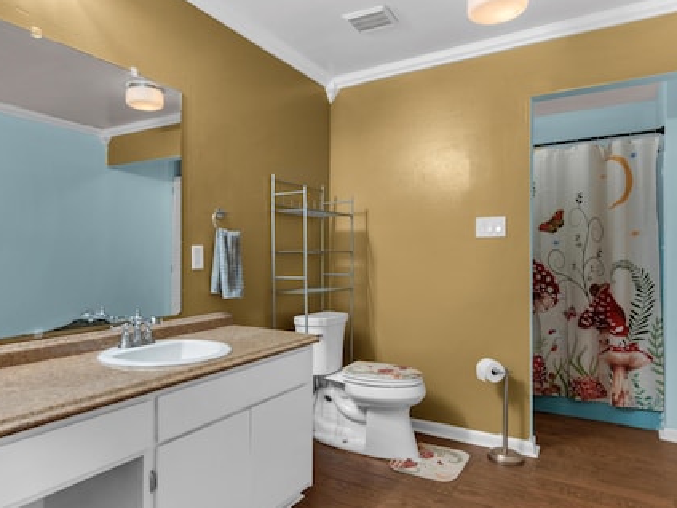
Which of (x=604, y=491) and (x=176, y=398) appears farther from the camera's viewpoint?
(x=604, y=491)

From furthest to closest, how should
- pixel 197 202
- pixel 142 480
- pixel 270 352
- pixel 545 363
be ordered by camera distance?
1. pixel 545 363
2. pixel 197 202
3. pixel 270 352
4. pixel 142 480

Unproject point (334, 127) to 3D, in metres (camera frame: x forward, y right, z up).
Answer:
(3.27, -0.04, 0.89)

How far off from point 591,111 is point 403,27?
1724 mm

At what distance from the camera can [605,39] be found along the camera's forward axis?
2513mm

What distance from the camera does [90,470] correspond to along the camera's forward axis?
115 cm

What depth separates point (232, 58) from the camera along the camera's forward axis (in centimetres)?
239

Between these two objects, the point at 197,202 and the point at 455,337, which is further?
the point at 455,337

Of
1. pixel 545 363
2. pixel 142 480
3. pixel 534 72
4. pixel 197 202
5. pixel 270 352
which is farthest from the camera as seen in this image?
pixel 545 363

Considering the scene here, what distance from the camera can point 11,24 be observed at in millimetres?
1467

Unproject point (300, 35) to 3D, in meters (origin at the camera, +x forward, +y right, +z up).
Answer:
(2.64, -0.22, 1.24)

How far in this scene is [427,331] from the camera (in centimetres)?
296

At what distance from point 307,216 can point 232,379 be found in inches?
58.6

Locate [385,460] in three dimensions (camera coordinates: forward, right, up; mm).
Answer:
(2525, 248, -1126)

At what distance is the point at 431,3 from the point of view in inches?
92.5

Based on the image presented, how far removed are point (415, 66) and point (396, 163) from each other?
610 millimetres

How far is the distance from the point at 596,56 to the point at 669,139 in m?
0.88

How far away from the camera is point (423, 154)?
298cm

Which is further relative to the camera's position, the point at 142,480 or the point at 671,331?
the point at 671,331

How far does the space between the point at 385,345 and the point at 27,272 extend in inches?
85.2

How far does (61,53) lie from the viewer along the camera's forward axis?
1617 mm

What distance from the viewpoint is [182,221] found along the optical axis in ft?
6.81

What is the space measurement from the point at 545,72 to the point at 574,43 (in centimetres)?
19
